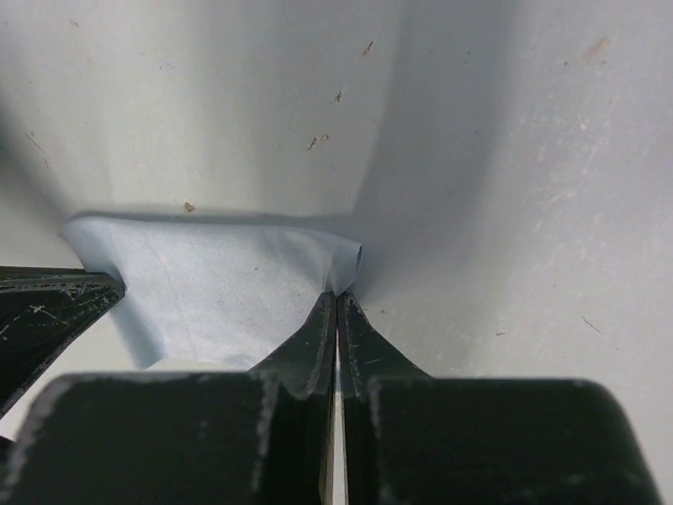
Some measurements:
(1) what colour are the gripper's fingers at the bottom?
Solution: black
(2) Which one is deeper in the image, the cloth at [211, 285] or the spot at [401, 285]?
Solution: The cloth at [211, 285].
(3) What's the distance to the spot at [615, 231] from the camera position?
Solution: 112 mm.
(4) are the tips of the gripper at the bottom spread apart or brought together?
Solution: they're brought together, right at the edge of the fabric.
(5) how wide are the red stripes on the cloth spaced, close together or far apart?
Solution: the cloth doesn't have red stripes, it's a plain pale blue-grey.
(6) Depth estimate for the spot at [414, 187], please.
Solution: 124 mm.
